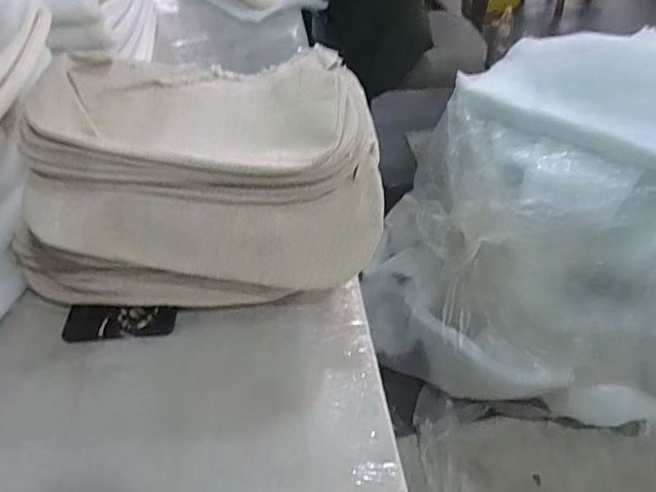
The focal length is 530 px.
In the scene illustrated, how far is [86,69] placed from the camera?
758 mm

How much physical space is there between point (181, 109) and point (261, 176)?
0.228 meters

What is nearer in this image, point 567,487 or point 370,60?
point 567,487

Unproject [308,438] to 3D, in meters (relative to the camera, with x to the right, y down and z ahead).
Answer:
(-0.024, 0.244, 0.672)

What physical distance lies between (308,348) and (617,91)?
95.8 centimetres

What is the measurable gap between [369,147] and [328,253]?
6.04 inches

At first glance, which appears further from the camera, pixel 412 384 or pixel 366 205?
pixel 412 384

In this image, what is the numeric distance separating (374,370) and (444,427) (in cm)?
76.5

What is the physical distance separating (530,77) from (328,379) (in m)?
0.982

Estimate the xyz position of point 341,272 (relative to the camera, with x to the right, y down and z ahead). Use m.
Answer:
(0.018, 0.035, 0.715)

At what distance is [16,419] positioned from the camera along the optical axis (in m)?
0.717

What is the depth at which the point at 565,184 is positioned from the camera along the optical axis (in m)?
1.169

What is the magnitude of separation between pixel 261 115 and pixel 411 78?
116.0 cm

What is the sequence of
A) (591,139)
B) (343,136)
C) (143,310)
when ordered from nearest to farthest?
(343,136) < (143,310) < (591,139)

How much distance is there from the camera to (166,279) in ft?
2.525

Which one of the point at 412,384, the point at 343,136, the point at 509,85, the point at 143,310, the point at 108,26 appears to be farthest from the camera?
the point at 412,384

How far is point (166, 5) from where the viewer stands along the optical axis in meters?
1.565

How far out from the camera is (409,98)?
257.7 centimetres

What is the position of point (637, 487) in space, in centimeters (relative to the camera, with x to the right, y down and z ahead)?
(73.7, 57.7, 126.3)

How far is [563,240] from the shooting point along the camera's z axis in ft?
3.848

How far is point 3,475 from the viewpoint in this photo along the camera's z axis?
0.665m

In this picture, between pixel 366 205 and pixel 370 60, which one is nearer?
pixel 366 205

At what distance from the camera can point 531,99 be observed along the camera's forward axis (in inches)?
51.78
